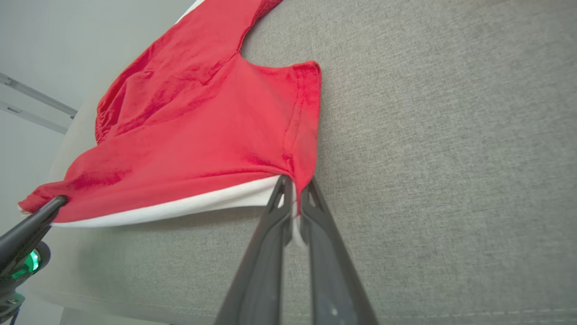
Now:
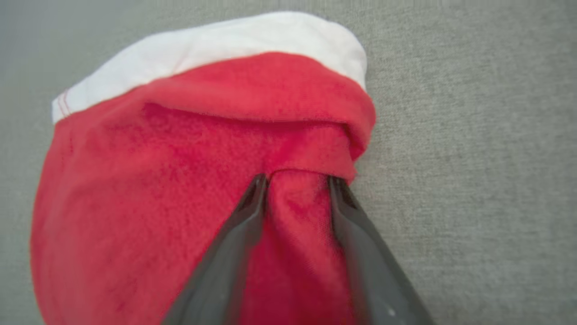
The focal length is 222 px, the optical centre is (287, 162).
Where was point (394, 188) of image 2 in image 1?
[295, 10]
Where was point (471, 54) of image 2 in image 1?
out of view
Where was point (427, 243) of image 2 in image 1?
[306, 19]
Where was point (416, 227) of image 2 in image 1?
[302, 17]
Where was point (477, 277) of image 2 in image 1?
[324, 19]
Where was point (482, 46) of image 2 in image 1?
out of view
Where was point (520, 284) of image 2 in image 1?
[340, 14]
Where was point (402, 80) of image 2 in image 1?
out of view
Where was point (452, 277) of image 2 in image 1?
[315, 23]
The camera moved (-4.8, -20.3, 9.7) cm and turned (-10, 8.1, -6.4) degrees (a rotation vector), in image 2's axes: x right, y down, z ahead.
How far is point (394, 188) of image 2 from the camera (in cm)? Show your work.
Match in image 1: (295, 10)
Lens distortion: small
With the camera's turn undone = (295, 10) rotated by (10, -8.1, 6.4) degrees = (284, -55)
Disparity in y = -55 - 188 = -243 px
Pixels from centre = -55 - 162 = -217 px
Depth = (focal length · move down - pixels from centre · move ahead) / disparity = (222 · (-20.3) - (-217) · 9.7) / (-243) = (-4506.6 - (-2104.9)) / (-243) = -2401.7 / (-243) = 9.9 cm
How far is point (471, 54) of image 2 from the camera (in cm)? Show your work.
Match in image 1: out of view, so can't triangulate
Depth ≈ 10.3 cm
